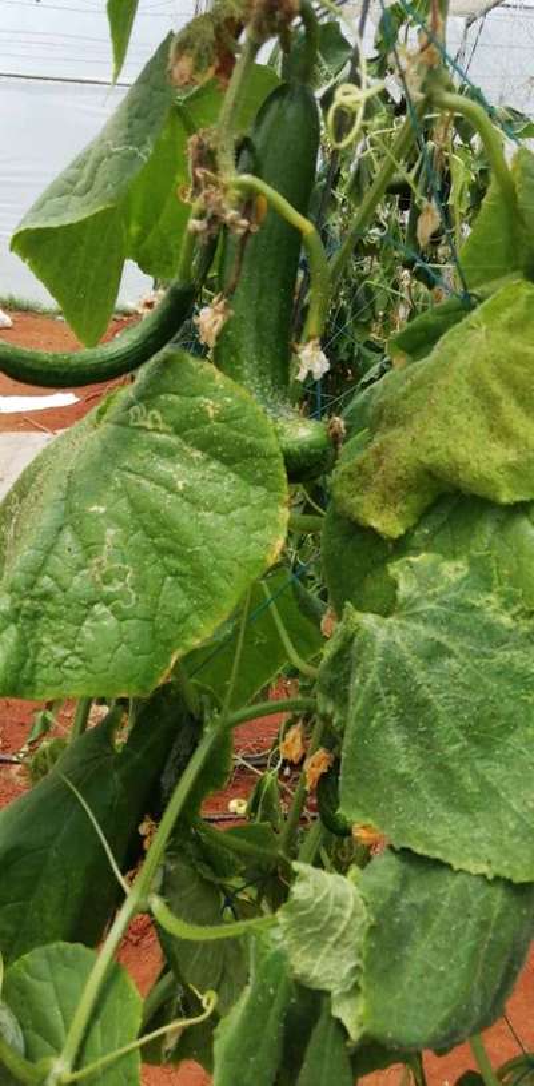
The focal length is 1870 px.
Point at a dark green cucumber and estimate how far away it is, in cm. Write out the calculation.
Pixel: (273, 273)
Endpoints: (281, 86), (289, 473)
Span in pixels = √((289 − 281)² + (473 − 86)²) = 387 px
True span ≈ 20.0 cm
Distance = focal length × true span / span in pixels = 1870 × 20.0 / 387 = 96.6 cm
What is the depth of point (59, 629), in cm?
87.2
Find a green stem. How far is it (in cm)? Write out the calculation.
Pixel: (144, 876)
Endpoints: (52, 1085), (248, 592)
Span in pixels = √((248 − 52)² + (1085 − 592)²) = 531 px
True span ≈ 27.0 cm
Distance = focal length × true span / span in pixels = 1870 × 27.0 / 531 = 95.1 cm
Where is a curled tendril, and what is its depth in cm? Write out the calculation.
Pixel: (351, 106)
Endpoints: (335, 148), (362, 50)
Span in pixels = √((362 − 335)² + (148 − 50)²) = 102 px
True span ≈ 5.2 cm
Distance = focal length × true span / span in pixels = 1870 × 5.2 / 102 = 95.3 cm
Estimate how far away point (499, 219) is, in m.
0.977
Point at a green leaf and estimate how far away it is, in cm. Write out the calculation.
Pixel: (95, 206)
Endpoints: (60, 305), (167, 38)
Span in pixels = √((167 − 60)² + (305 − 38)²) = 288 px
True span ≈ 15.4 cm
Distance = focal length × true span / span in pixels = 1870 × 15.4 / 288 = 100.0 cm
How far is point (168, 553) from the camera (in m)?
0.886
